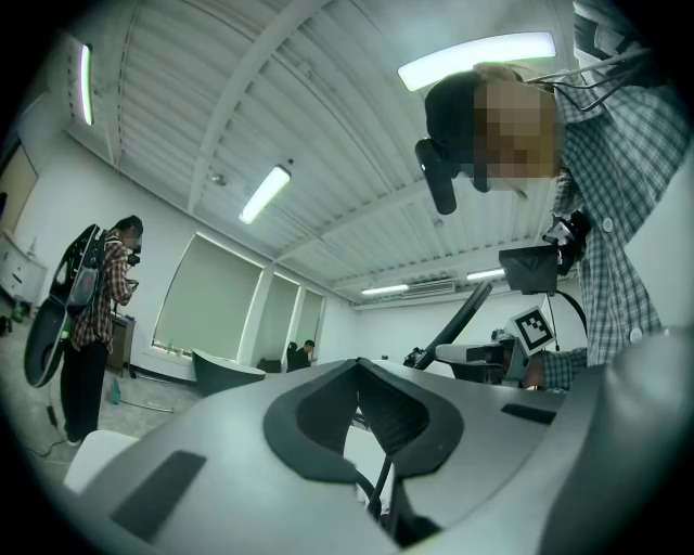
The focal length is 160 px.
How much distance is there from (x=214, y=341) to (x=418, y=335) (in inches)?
183.55

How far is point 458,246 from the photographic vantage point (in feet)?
8.72

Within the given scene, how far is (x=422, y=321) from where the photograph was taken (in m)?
4.11

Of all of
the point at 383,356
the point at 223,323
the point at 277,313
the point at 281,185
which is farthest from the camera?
the point at 383,356

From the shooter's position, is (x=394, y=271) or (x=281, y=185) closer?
(x=281, y=185)

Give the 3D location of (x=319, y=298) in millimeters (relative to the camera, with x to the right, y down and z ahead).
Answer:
(-885, 613, 4504)

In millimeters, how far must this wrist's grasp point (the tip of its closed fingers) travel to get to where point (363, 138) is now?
1965

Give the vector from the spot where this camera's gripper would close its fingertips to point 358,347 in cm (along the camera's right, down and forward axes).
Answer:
(22.5, 216.9, 478.3)

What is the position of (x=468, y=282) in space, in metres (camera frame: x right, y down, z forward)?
(2.961, 0.140, 3.594)

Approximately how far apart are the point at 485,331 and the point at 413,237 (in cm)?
284.8

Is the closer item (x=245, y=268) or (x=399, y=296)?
(x=245, y=268)

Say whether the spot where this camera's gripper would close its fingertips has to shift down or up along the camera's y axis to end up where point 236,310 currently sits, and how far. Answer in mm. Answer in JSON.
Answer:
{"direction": "down", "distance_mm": 642}

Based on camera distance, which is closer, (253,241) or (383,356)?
(253,241)

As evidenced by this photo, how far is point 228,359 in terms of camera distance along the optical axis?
2575mm

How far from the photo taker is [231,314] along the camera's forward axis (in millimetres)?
2834

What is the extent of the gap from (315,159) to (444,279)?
3.56 m

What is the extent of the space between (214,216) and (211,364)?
8.482 feet

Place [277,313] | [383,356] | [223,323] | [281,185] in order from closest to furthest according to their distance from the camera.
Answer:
[281,185]
[223,323]
[277,313]
[383,356]

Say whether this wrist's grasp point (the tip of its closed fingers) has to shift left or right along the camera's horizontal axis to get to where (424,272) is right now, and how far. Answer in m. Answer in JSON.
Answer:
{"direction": "right", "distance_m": 1.473}

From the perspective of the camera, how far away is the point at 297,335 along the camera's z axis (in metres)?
3.77

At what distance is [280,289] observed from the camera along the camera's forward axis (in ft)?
12.27

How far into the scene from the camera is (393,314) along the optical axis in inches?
184.41

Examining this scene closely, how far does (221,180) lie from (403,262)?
3.37m

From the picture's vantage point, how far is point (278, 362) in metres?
3.22

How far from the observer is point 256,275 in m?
3.39

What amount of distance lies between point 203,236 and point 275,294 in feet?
6.55

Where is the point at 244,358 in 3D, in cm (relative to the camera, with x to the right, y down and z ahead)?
(-214.8, 164.8, 276.4)
